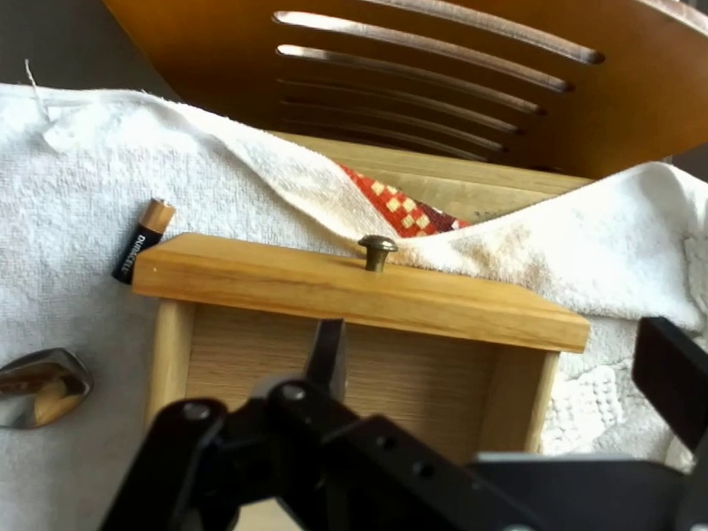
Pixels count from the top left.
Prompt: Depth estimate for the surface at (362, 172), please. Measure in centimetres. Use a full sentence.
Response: In this image, the depth of the surface at (362, 172) is roughly 33 centimeters.

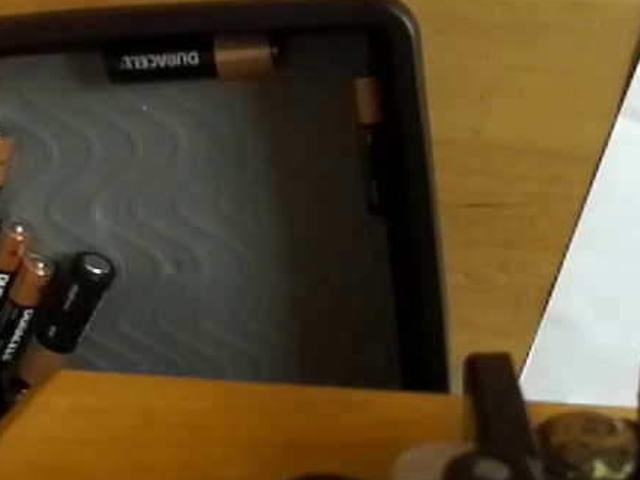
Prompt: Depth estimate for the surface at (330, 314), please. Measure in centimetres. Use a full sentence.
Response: In this image, the depth of the surface at (330, 314) is roughly 34 centimeters.

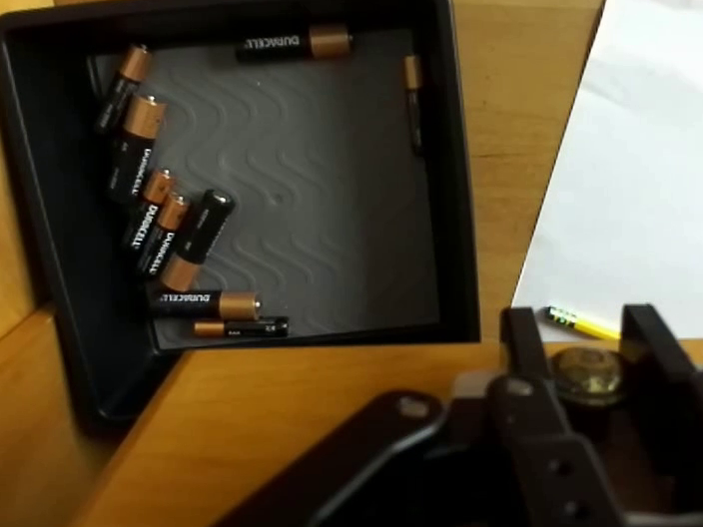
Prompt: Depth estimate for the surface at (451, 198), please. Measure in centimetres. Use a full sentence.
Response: In this image, the depth of the surface at (451, 198) is roughly 30 centimeters.

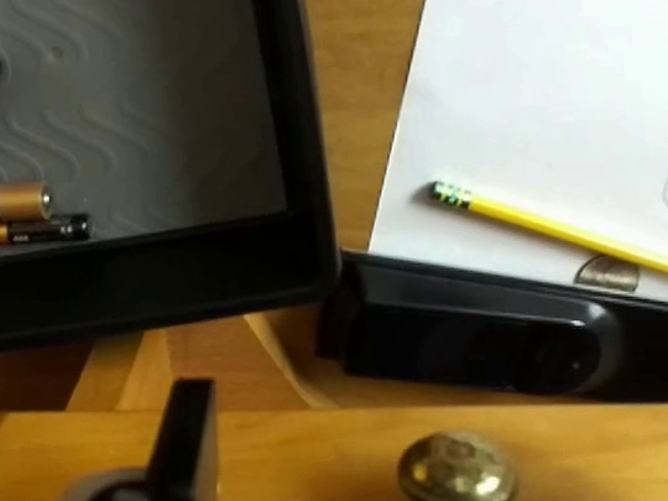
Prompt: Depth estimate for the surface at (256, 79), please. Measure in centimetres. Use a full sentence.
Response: In this image, the depth of the surface at (256, 79) is roughly 31 centimeters.

